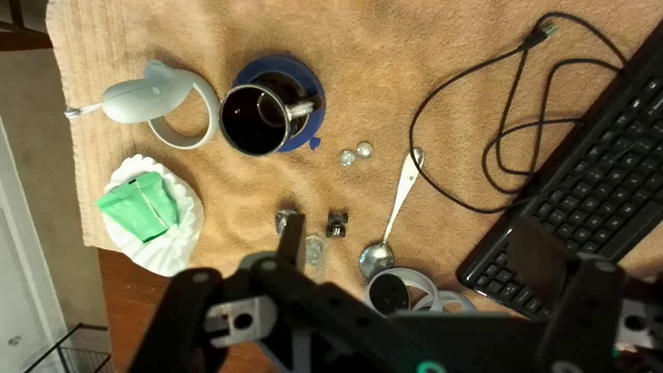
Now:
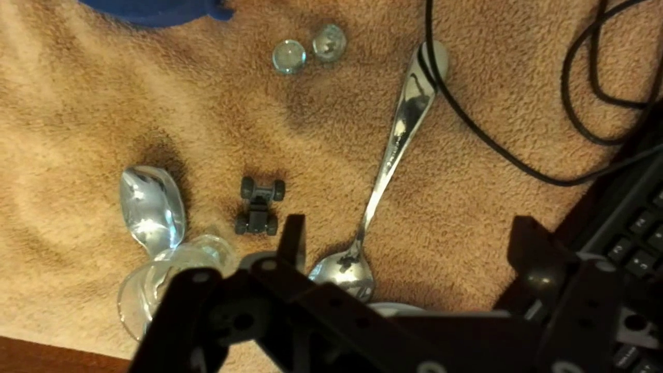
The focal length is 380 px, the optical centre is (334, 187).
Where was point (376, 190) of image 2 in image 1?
[392, 215]
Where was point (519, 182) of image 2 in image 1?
[464, 211]
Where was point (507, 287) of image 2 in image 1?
[462, 261]
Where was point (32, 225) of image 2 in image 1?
[235, 232]
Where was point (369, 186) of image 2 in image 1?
[388, 214]
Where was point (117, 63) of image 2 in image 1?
[270, 163]
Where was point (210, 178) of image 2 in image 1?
[313, 213]
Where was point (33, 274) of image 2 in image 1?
[237, 253]
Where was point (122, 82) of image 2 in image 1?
[272, 171]
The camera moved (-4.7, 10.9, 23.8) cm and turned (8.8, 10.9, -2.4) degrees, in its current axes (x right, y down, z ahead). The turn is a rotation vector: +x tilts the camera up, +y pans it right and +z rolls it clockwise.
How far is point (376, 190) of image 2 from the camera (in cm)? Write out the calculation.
Same point in image 1: (392, 215)
Lens distortion: small
With the camera's turn undone = (392, 215) rotated by (-8.8, -10.9, 2.4) degrees = (317, 275)
Disparity in y = 275 - 190 = 85 px
Pixels from centre = 275 - 187 = 88 px
Depth = (focal length * move down - pixels from centre * move ahead) / disparity = (380 * 10.9 - 88 * 23.8) / 85 = (4142 - 2094.4) / 85 = 2047.6 / 85 = 24.1 cm
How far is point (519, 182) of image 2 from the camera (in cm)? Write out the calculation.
Same point in image 1: (464, 211)
Lens distortion: small
With the camera's turn undone = (464, 211) rotated by (-8.8, -10.9, 2.4) degrees = (387, 272)
Disparity in x = 387 - 519 = -132 px
Pixels from centre = 387 - 334 = 53 px
Depth = (focal length * move right - pixels from centre * move ahead) / disparity = (380 * (-4.7) - 53 * 23.8) / (-132) = (-1786 - 1261.4) / (-132) = -3047.4 / (-132) = 23.1 cm
